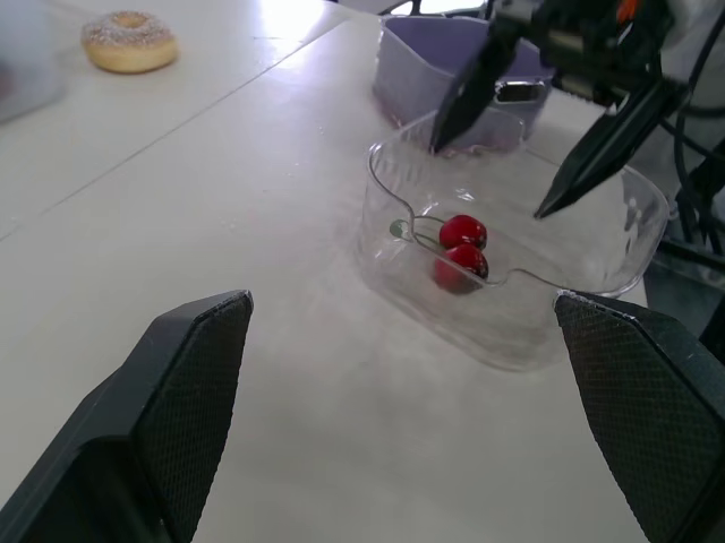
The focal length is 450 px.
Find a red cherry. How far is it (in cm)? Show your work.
Pixel: (461, 229)
Opposite edges: (440, 231), (486, 231)
Apparent span = 486 - 440 = 46 px
True span ≈ 3.1 cm
Depth = focal length × true span / apparent span = 450 × 3.1 / 46 = 30.3 cm
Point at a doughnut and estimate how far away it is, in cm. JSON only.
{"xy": [125, 42], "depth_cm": 41.0}
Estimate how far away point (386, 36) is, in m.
0.403
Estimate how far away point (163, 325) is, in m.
0.074
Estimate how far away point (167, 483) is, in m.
0.062
